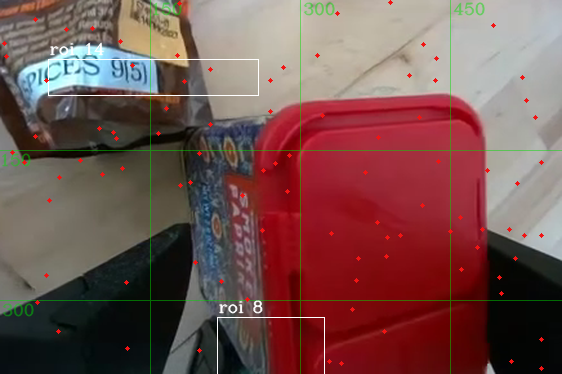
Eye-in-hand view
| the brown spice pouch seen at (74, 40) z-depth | 0.093 metres |
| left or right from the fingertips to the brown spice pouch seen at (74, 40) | left |
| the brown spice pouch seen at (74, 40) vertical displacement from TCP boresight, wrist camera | 0.050 metres up |
